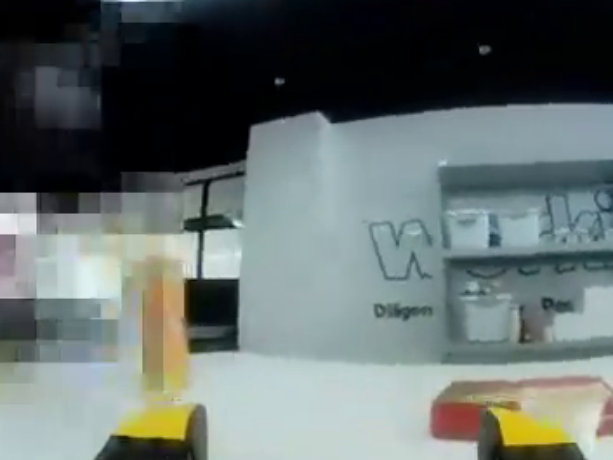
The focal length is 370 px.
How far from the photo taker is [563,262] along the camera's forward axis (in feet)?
7.850

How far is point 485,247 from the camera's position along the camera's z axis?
6.984ft

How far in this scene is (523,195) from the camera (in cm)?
259.8

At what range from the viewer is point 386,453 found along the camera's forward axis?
33.5 cm

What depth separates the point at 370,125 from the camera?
313.5cm

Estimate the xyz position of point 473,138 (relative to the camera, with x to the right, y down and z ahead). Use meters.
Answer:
(1.383, -0.788, 2.778)

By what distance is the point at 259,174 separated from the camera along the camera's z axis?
11.130 feet

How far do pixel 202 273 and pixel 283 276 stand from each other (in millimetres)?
1181

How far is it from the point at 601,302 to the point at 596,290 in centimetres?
9.0

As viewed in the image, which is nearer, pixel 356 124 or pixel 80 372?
pixel 80 372

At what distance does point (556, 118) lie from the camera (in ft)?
8.230

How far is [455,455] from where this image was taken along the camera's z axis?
30.8 cm

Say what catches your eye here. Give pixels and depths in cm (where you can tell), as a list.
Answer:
- red box [528,405]
- shelves [549,276]: 244.0 cm

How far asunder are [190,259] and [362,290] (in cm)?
205.8

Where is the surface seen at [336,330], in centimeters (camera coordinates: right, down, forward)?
(23.0, 81.3, 286.5)

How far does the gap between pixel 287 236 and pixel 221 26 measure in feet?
5.997

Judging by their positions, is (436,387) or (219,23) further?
(219,23)
